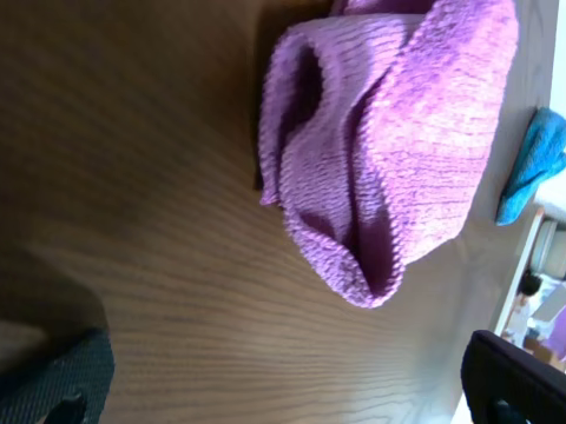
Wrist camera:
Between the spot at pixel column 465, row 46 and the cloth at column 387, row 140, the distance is 5 centimeters.
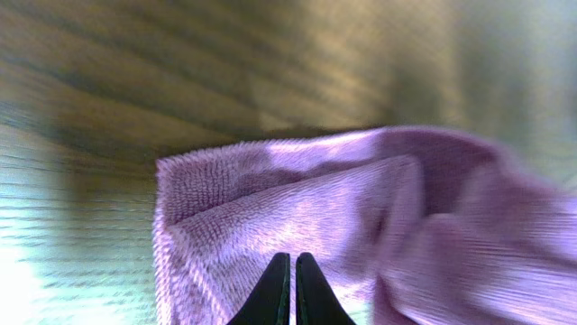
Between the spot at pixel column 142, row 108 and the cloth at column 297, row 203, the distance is 8 centimeters.
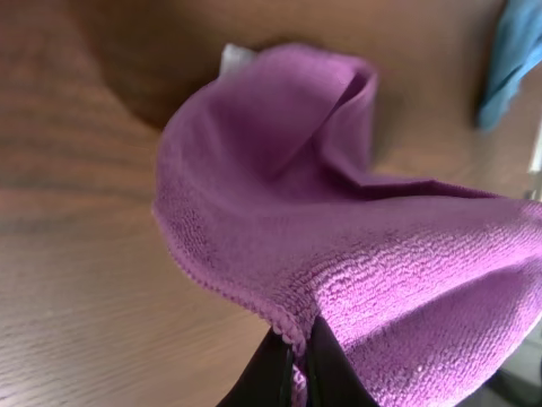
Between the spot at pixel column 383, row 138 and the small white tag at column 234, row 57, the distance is 19 centimeters.
